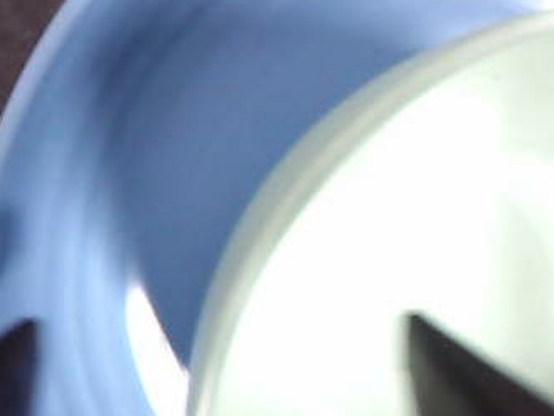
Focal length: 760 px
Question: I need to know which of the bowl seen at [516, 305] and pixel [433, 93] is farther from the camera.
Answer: The bowl seen at [516, 305] lies farther out.

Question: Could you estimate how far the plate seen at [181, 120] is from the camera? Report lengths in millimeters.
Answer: 152 mm.

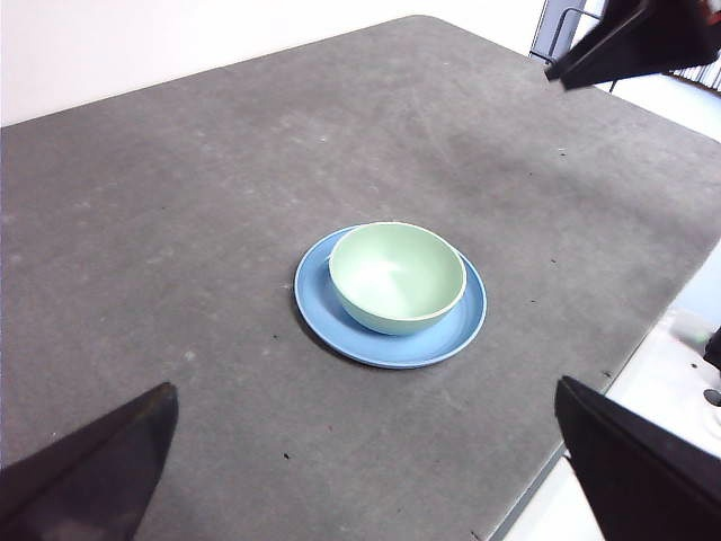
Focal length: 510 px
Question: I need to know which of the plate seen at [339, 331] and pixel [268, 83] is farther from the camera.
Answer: Pixel [268, 83] lies farther out.

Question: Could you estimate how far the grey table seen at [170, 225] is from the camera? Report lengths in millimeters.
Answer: 602 mm.

